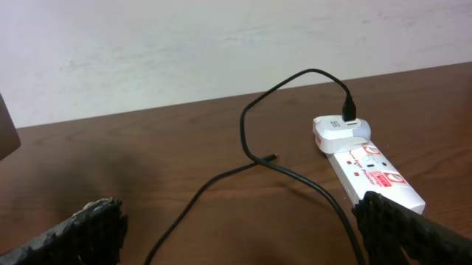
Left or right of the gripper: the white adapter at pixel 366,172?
right
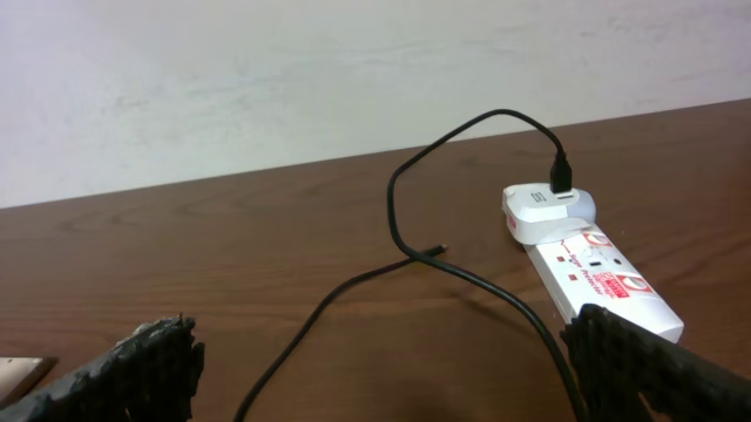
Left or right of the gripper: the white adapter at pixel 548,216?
right
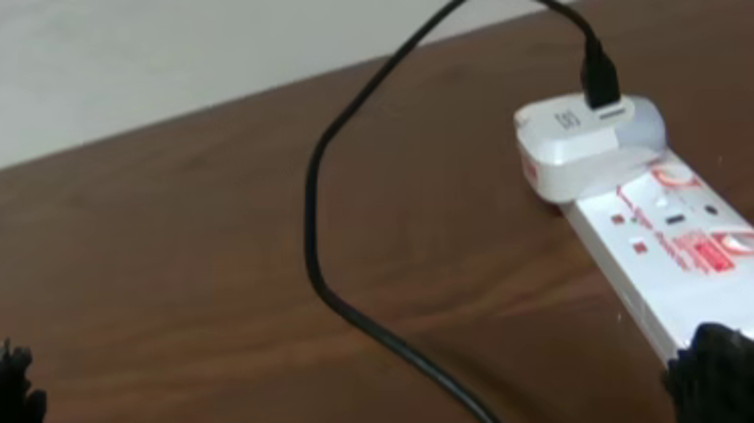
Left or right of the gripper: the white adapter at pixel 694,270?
right
